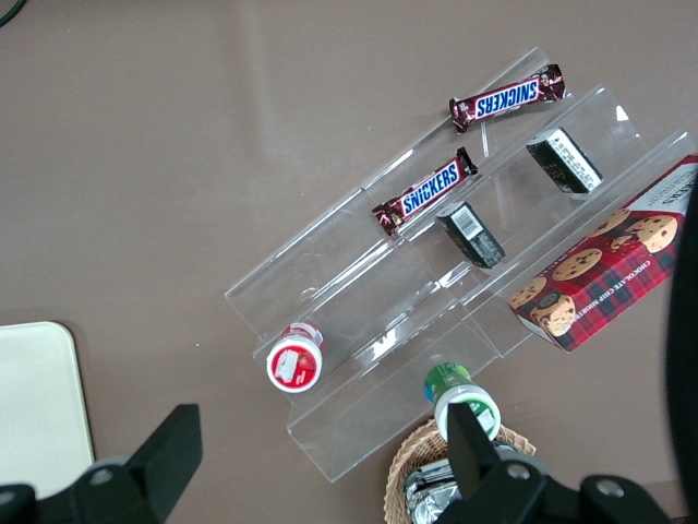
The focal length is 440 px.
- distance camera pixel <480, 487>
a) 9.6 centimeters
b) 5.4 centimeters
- a
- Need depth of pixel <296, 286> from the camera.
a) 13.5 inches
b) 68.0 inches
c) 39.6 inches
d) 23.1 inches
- d
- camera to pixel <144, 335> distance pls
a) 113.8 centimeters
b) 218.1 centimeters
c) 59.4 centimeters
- c
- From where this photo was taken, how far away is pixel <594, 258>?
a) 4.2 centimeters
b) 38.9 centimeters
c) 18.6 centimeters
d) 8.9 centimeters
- b
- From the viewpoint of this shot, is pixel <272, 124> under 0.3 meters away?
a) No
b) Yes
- a
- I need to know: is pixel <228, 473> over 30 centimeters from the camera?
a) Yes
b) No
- a
